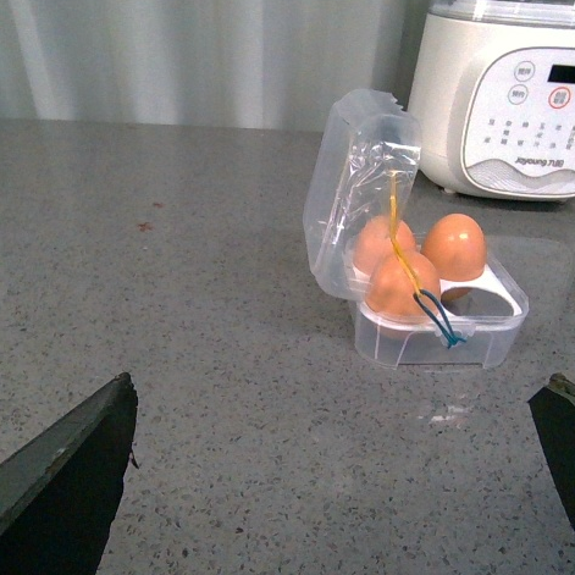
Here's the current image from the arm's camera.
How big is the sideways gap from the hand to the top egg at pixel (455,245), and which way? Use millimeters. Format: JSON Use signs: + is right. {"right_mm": 92}
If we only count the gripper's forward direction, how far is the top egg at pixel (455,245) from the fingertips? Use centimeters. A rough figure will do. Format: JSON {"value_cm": 19}
